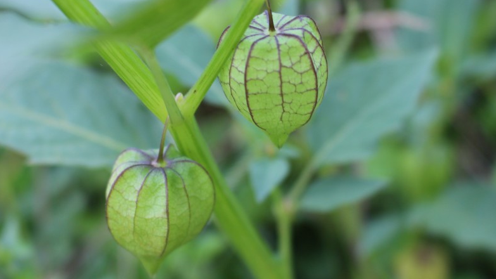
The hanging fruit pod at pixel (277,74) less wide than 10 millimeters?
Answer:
No.
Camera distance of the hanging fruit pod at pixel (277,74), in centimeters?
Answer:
Around 19.7 centimeters.
